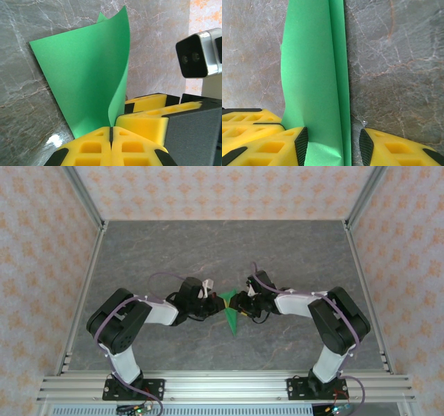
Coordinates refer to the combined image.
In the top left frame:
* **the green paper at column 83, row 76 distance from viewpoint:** 105 millimeters.
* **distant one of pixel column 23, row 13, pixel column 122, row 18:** Pixel column 122, row 18.
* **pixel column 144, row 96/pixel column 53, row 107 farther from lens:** Pixel column 144, row 96.
